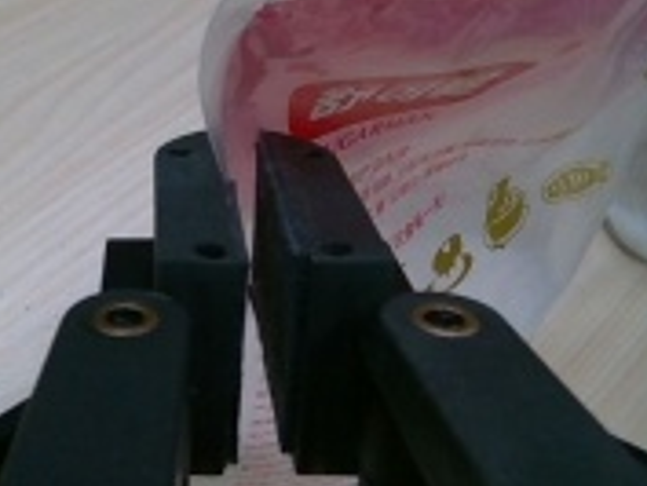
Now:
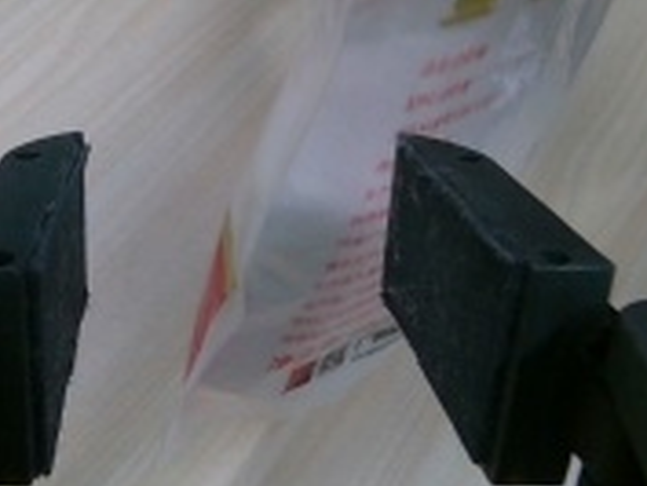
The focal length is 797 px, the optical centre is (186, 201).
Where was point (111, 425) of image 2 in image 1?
out of view
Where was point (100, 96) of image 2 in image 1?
hidden
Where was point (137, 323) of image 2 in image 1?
hidden
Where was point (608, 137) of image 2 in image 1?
out of view
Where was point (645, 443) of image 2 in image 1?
on the gripper
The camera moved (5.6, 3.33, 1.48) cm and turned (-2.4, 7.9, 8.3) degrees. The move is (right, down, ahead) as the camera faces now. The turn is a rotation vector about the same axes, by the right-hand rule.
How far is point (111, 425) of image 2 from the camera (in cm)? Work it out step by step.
In image 1: out of view, so can't triangulate
Depth ≈ 23.1 cm
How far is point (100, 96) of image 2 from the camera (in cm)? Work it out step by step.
In image 1: hidden, so can't triangulate
Depth ≈ 30.0 cm
